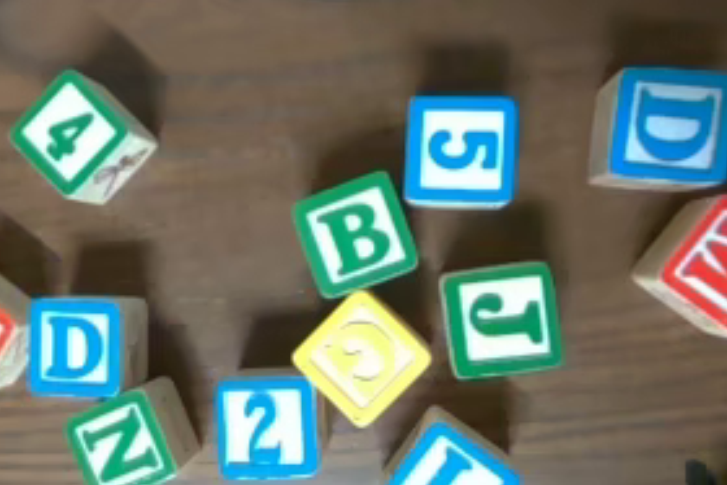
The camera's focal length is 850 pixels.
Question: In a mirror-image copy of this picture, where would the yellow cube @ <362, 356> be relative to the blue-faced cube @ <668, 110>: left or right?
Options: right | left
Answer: right

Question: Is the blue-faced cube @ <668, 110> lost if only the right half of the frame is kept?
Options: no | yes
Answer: no

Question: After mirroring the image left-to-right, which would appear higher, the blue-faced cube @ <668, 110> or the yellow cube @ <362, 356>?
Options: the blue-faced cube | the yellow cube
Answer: the blue-faced cube

